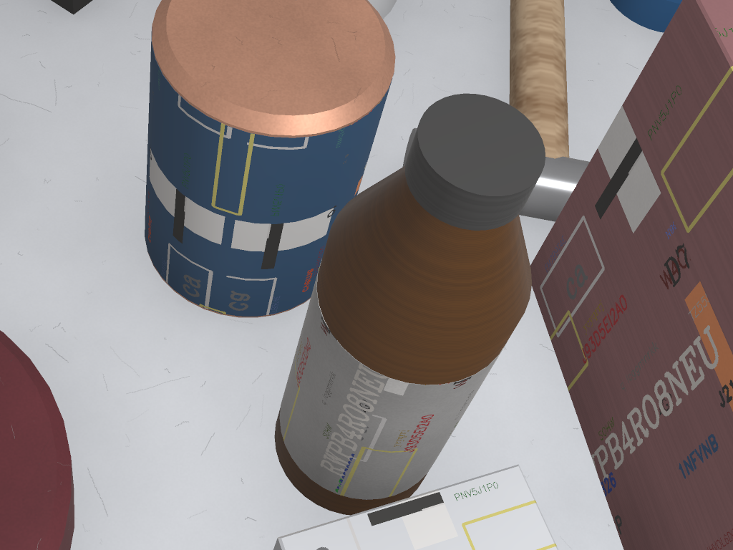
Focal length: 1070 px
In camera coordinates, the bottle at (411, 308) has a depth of 26.1 cm.
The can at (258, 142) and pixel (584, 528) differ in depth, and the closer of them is the can at (258, 142).
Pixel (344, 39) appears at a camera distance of 32.5 cm.
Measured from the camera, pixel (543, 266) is 41.3 cm away.
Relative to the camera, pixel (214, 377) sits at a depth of 37.7 cm.
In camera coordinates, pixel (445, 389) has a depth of 28.6 cm.
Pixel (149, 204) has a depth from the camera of 37.0 cm.
